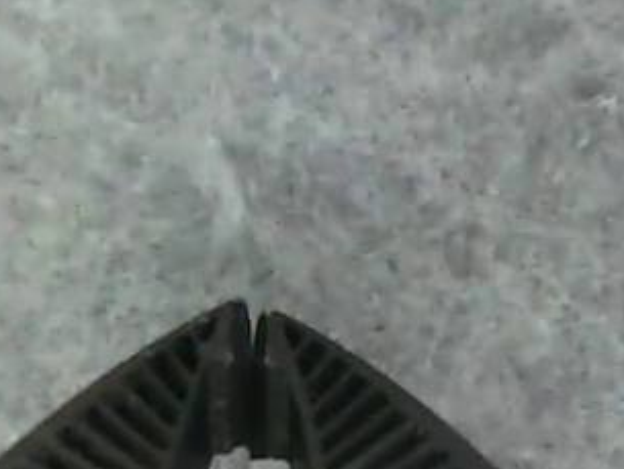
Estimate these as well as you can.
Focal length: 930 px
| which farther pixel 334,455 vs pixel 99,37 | pixel 99,37 |
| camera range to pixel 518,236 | 0.133 metres |
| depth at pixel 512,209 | 0.132 metres |
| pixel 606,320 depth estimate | 0.137 metres |
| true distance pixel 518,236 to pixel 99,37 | 0.064 metres |
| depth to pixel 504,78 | 0.129 metres |
